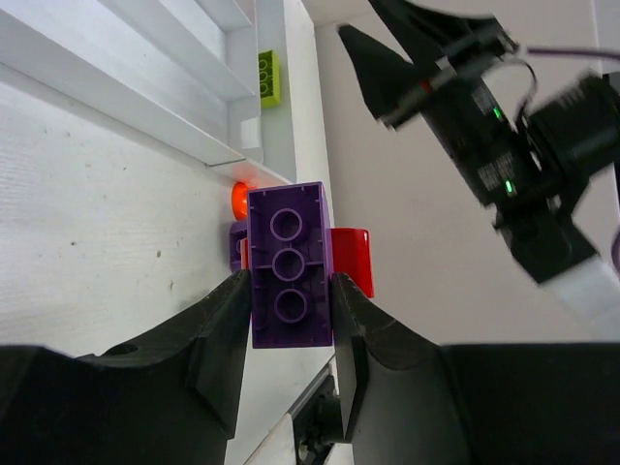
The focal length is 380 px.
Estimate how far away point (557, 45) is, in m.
0.739
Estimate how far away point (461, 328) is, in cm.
78.3
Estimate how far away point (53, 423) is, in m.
0.039
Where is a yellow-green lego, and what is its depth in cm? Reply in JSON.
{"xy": [267, 58], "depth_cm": 46.2}
